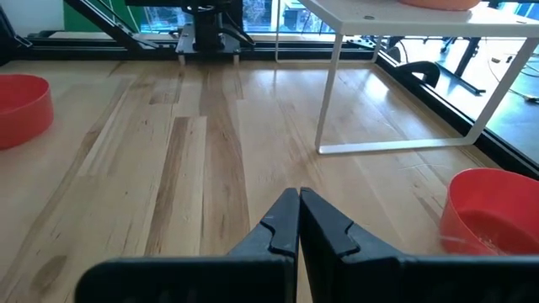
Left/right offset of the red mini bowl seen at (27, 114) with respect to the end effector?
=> Left by 29.5 centimetres.
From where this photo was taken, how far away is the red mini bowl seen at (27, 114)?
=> 31.2 centimetres.
